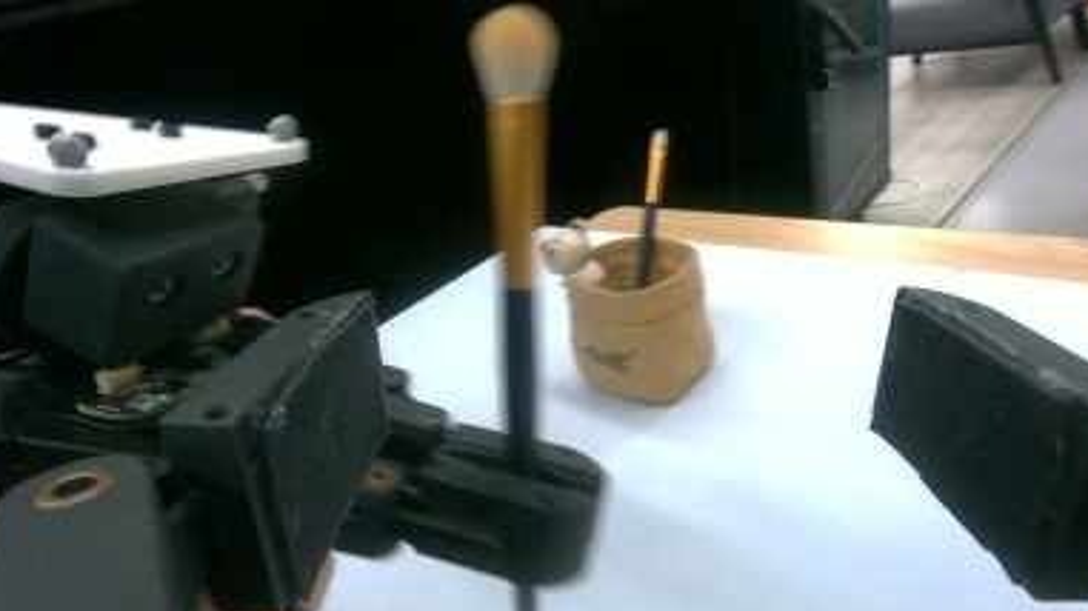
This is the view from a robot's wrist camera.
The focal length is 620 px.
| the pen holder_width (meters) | 0.075 |
